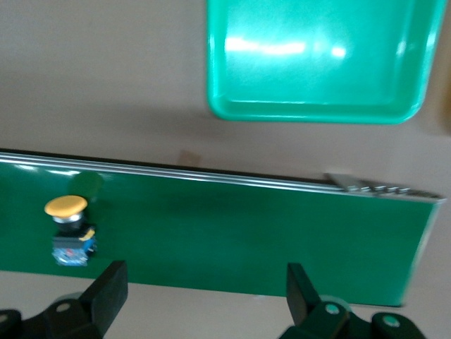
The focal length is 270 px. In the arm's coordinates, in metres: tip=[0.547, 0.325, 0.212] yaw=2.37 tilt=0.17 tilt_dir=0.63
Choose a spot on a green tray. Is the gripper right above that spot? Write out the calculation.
Green tray: at (290, 60)
Going straight down, the gripper lands at: (220, 186)
Offset right in the picture ≈ 0.084 m
Offset up in the picture ≈ 0.139 m
Picture right, in the arm's axes = (cos(yaw), sin(yaw)) = (cos(2.37), sin(2.37)) = (-0.717, 0.697)
Picture up, in the arm's axes = (-sin(yaw), cos(yaw)) = (-0.697, -0.717)
Move = offset right × picture right + offset up × picture up = 0.084 × (-0.717, 0.697) + 0.139 × (-0.697, -0.717) = (-0.157, -0.041) m
Target = tip + move = (0.547, 0.325) + (-0.157, -0.041) = (0.390, 0.284) m
Distance to move = √((-0.157)² + (-0.041)²) = 0.162 m
Lined up (within 0.02 m)? 0.162 ≥ 0.02, so no
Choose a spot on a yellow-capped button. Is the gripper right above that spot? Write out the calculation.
Yellow-capped button: at (66, 206)
Going straight down, the gripper lands at: (220, 186)
Offset right in the picture ≈ -0.172 m
Offset up in the picture ≈ -0.018 m
Picture right, in the arm's axes = (cos(yaw), sin(yaw)) = (cos(2.37), sin(2.37)) = (-0.717, 0.697)
Picture up, in the arm's axes = (-sin(yaw), cos(yaw)) = (-0.697, -0.717)
Move = offset right × picture right + offset up × picture up = -0.172 × (-0.717, 0.697) + (-0.018) × (-0.697, -0.717) = (0.136, -0.107) m
Target = tip + move = (0.547, 0.325) + (0.136, -0.107) = (0.683, 0.218) m
Distance to move = √(0.136² + (-0.107)²) = 0.173 m
Lined up (within 0.02 m)? 0.173 ≥ 0.02, so no
